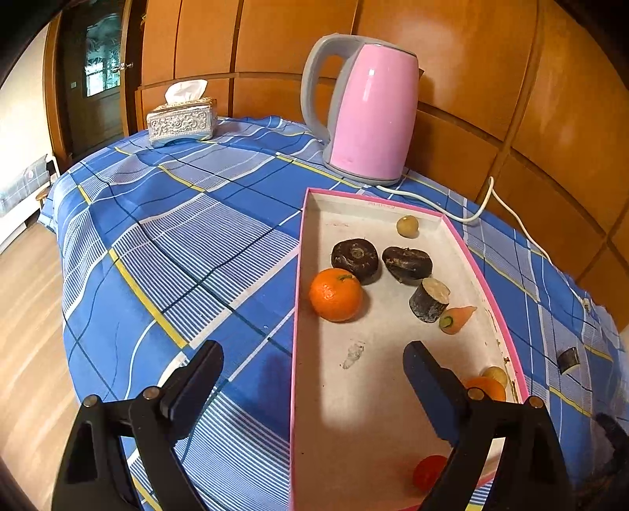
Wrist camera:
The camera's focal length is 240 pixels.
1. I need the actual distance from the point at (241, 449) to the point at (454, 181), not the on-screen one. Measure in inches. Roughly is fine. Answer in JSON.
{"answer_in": 23}
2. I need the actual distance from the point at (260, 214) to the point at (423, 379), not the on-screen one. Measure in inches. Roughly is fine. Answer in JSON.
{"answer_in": 10}
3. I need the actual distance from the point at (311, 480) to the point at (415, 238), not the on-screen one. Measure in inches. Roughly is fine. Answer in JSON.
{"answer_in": 11}
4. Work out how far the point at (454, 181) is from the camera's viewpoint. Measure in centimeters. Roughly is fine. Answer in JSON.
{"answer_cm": 44}
